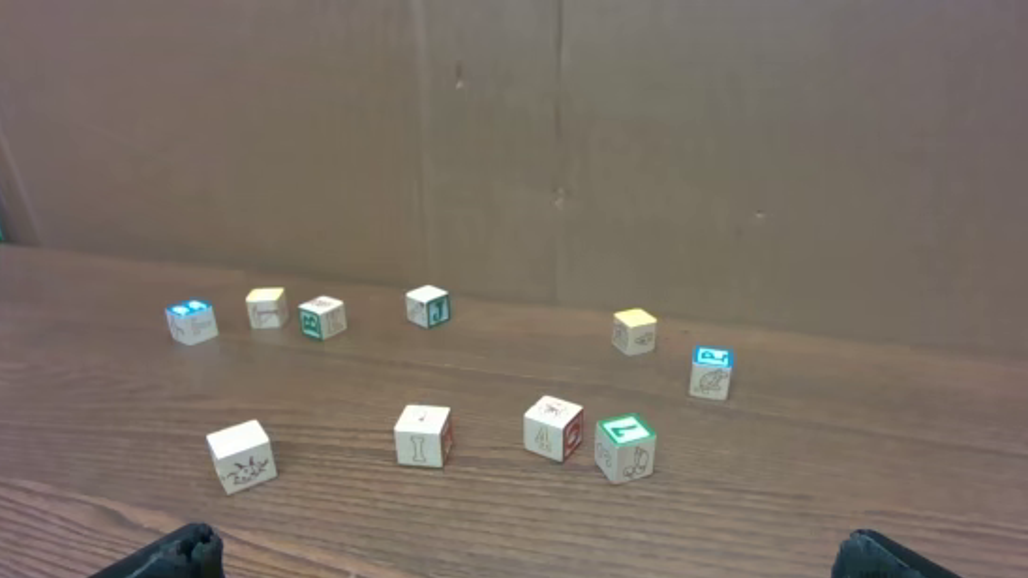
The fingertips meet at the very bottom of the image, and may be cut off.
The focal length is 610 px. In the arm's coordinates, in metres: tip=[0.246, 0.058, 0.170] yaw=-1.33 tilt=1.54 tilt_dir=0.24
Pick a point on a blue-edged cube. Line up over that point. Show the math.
Blue-edged cube: pixel (710, 357)
Going straight down, the gripper lands: below the image
Error right in the image ≈ 0.130 m
Error up in the image ≈ 0.354 m
Image right, in the arm's axes = (cos(yaw), sin(yaw)) = (cos(-1.33), sin(-1.33)) = (0.238, -0.971)
Image up, in the arm's axes = (-sin(yaw), cos(yaw)) = (0.971, 0.238)
Move = error right · image right + error up · image up = 0.130 · (0.238, -0.971) + 0.354 · (0.971, 0.238) = (0.375, -0.042) m
Target = tip + move = (0.246, 0.058) + (0.375, -0.042) = (0.621, 0.016) m
Distance to move = √(0.375² + (-0.042)²) = 0.377 m
Lined up to begin with (within 0.02 m)? 0.377 ≥ 0.02, so no
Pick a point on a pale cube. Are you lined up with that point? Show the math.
Pale cube: pixel (239, 443)
Going straight down, the gripper lands: below the image
Error right in the image ≈ -0.188 m
Error up in the image ≈ 0.235 m
Image right, in the arm's axes = (cos(yaw), sin(yaw)) = (cos(-1.33), sin(-1.33)) = (0.238, -0.971)
Image up, in the arm's axes = (-sin(yaw), cos(yaw)) = (0.971, 0.238)
Move = error right · image right + error up · image up = -0.188 · (0.238, -0.971) + 0.235 · (0.971, 0.238) = (0.183, 0.238) m
Target = tip + move = (0.246, 0.058) + (0.183, 0.238) = (0.429, 0.296) m
Distance to move = √(0.183² + 0.238²) = 0.300 m
Lined up (within 0.02 m)? 0.300 ≥ 0.02, so no
